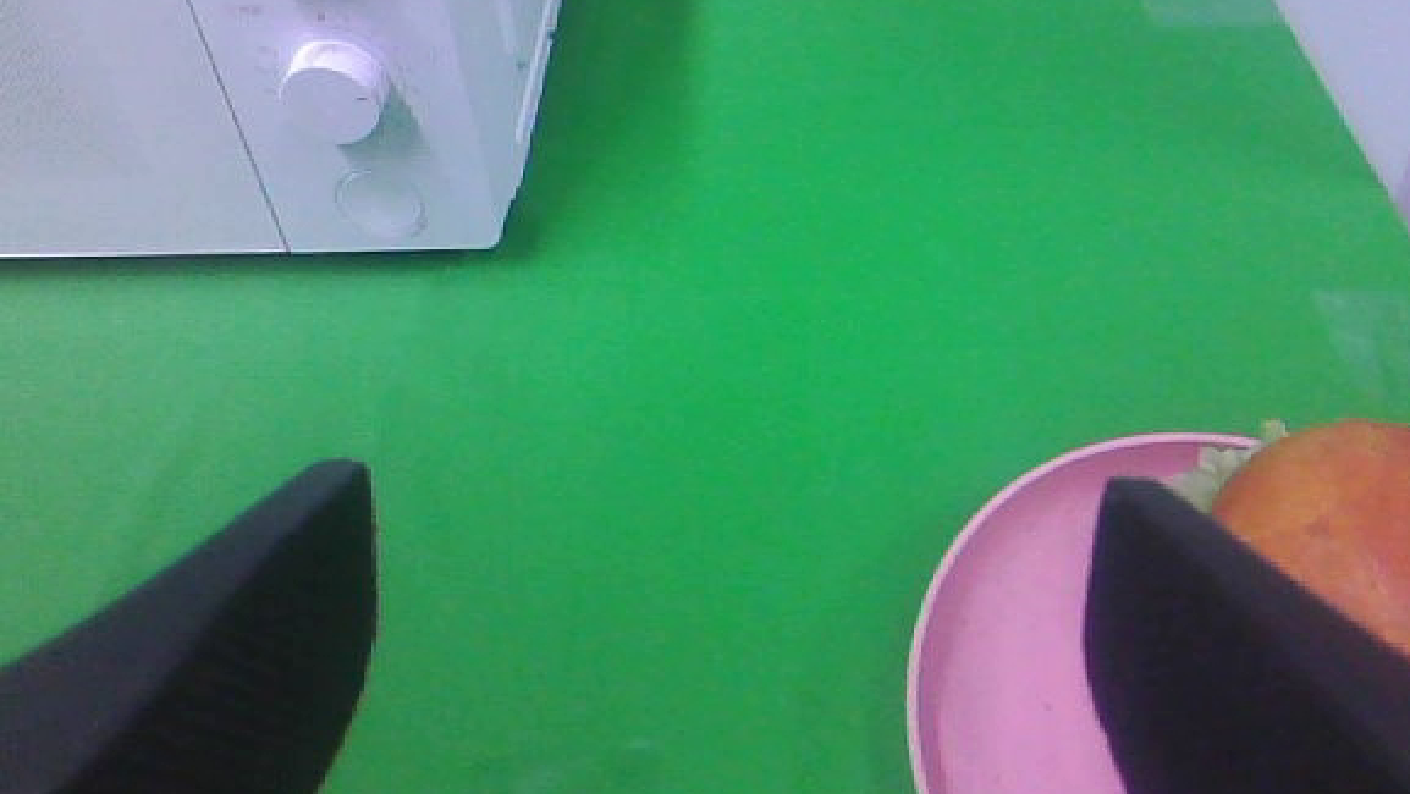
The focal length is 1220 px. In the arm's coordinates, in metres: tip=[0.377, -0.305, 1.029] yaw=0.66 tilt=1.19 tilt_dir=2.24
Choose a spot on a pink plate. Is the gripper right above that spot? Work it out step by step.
Pink plate: pixel (1012, 675)
Going straight down, the gripper lands: below the picture
Offset right in the picture ≈ 0.087 m
Offset up in the picture ≈ 0.125 m
Picture right, in the arm's axes = (cos(yaw), sin(yaw)) = (cos(0.66), sin(0.66)) = (0.790, 0.613)
Picture up, in the arm's axes = (-sin(yaw), cos(yaw)) = (-0.613, 0.790)
Move = offset right × picture right + offset up × picture up = 0.087 × (0.790, 0.613) + 0.125 × (-0.613, 0.790) = (-0.008, 0.152) m
Target = tip + move = (0.377, -0.305) + (-0.008, 0.152) = (0.369, -0.153) m
Length of the move = √((-0.008)² + 0.152²) = 0.152 m
Lined up (within 0.02 m)? 0.152 ≥ 0.02, so no
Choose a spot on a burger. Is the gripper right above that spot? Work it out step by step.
Burger: pixel (1403, 538)
Going straight down, the gripper lands: below the picture
Offset right in the picture ≈ 0.169 m
Offset up in the picture ≈ 0.110 m
Picture right, in the arm's axes = (cos(yaw), sin(yaw)) = (cos(0.66), sin(0.66)) = (0.790, 0.613)
Picture up, in the arm's axes = (-sin(yaw), cos(yaw)) = (-0.613, 0.790)
Move = offset right × picture right + offset up × picture up = 0.169 × (0.790, 0.613) + 0.110 × (-0.613, 0.790) = (0.066, 0.190) m
Target = tip + move = (0.377, -0.305) + (0.066, 0.190) = (0.443, -0.115) m
Length of the move = √(0.066² + 0.190²) = 0.201 m
Lined up (within 0.02 m)? 0.201 ≥ 0.02, so no
